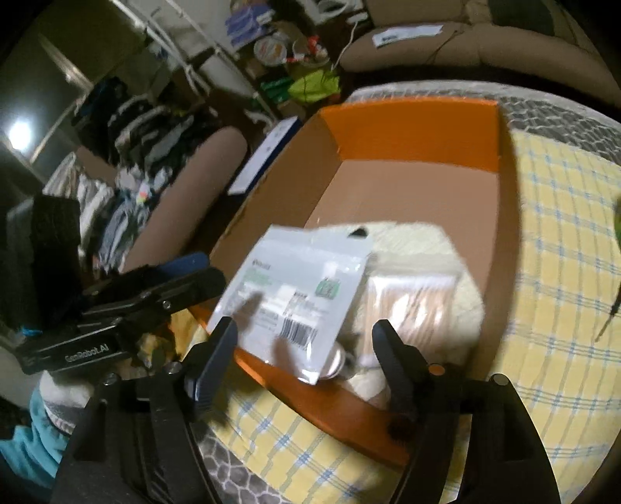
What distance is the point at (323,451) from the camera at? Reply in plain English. That's 16.5 centimeters.
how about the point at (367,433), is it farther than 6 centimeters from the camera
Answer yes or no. Yes.
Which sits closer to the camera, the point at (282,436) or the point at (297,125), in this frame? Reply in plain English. The point at (282,436) is closer.
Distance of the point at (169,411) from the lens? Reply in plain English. I'd estimate 5.4 centimeters.
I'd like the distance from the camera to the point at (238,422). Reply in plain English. Depth: 22.0 centimeters.
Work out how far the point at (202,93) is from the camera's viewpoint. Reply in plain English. Depth: 79.5 centimeters.
